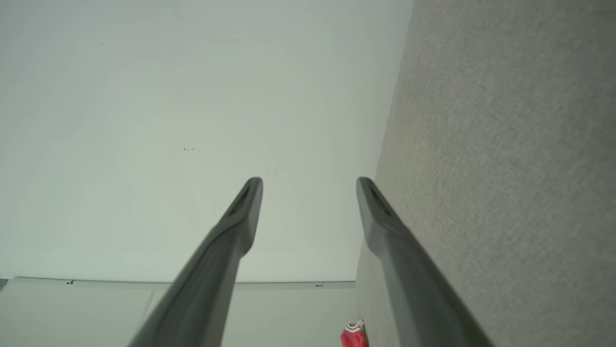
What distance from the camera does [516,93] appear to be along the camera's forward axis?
0.15 meters

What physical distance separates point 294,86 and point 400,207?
39.8cm

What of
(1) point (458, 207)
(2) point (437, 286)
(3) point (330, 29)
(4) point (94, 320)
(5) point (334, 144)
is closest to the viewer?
(2) point (437, 286)

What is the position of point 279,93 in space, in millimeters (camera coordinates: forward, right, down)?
(596, -69, -195)

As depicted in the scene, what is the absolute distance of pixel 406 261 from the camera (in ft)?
0.22

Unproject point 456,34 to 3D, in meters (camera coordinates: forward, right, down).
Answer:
(0.206, 0.135, -0.122)

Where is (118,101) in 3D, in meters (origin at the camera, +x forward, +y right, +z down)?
(0.619, -0.507, -0.187)

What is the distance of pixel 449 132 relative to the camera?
8.51 inches

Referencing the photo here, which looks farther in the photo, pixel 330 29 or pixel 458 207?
pixel 330 29

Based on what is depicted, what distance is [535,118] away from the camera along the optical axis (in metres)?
0.13

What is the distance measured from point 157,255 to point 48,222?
0.46m

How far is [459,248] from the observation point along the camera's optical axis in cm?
20.3

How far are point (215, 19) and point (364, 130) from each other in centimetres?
44.4

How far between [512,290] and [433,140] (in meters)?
0.15

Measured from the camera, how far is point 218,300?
64 mm

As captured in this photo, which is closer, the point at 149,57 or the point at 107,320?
the point at 149,57

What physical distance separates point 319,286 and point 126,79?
1097 millimetres

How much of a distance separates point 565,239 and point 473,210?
0.07 m

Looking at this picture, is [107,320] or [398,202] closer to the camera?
[398,202]

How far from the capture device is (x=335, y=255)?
997 mm

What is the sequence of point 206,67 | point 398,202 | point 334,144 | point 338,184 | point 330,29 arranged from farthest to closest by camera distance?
point 338,184, point 334,144, point 206,67, point 330,29, point 398,202

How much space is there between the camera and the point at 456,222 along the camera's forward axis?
207 millimetres

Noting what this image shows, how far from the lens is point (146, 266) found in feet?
3.55
